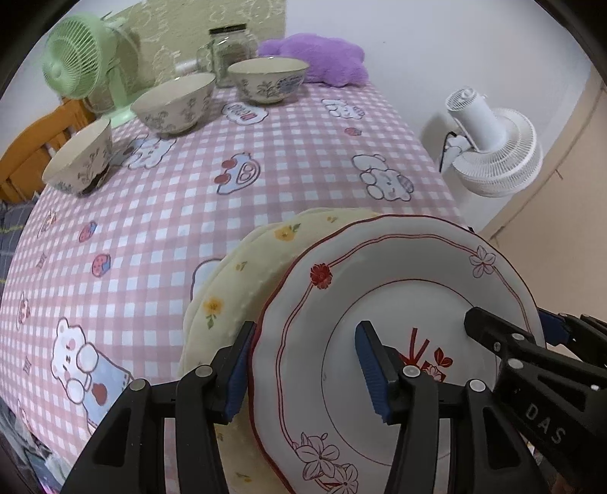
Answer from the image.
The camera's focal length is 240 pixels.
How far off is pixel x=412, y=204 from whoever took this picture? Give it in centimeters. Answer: Around 22.6 cm.
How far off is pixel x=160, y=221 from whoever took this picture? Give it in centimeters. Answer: Around 19.6 cm.
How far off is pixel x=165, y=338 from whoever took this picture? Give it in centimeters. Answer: Around 14.3 cm.
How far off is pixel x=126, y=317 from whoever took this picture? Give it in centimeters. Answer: Around 14.6 cm.
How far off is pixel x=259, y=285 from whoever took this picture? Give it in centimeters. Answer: Around 12.2 cm.
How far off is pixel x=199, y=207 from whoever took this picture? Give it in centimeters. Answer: Around 20.6 cm.
